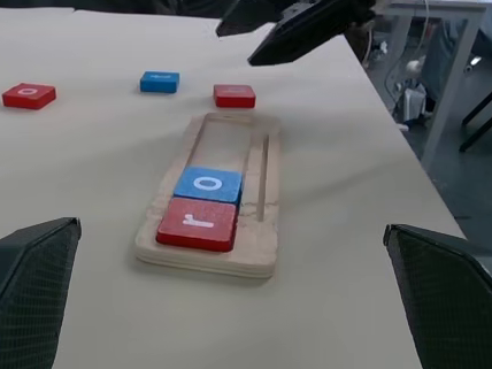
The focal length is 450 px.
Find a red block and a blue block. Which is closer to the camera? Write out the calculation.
Red block: at (194, 223), depth ≈ 19.4 cm
Blue block: at (202, 183), depth ≈ 22.6 cm
Depths: 19.4 < 22.6
Closer to the camera: red block
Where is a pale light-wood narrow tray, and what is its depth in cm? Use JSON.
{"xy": [253, 258], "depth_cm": 18.5}
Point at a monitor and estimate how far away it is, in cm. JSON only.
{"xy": [2, 325], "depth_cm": 6.5}
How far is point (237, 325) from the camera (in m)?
0.160
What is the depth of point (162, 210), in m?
0.211
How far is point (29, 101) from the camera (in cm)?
33.0
